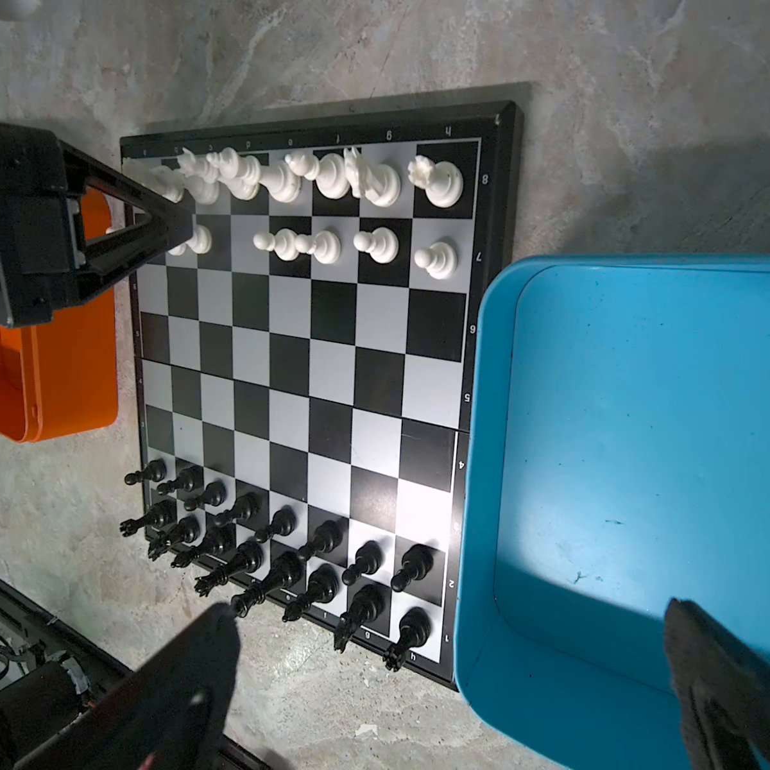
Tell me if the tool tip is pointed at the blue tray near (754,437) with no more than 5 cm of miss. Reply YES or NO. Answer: NO.
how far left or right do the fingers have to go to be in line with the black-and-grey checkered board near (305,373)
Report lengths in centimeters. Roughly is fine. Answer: left by 8
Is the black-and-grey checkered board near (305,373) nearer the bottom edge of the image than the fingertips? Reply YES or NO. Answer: NO.
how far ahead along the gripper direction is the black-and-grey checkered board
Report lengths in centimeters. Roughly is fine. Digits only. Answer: 17
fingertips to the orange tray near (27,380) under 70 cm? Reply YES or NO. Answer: YES.
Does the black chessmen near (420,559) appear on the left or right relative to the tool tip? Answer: left
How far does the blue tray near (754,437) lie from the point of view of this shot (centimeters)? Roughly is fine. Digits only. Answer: 18
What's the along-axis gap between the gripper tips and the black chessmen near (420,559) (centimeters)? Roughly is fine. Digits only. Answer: 11
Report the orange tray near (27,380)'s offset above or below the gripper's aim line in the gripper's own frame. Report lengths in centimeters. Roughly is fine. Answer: down by 5
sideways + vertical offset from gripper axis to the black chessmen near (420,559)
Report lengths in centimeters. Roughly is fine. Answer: left by 1; down by 10
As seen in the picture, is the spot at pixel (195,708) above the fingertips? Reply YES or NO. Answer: NO.
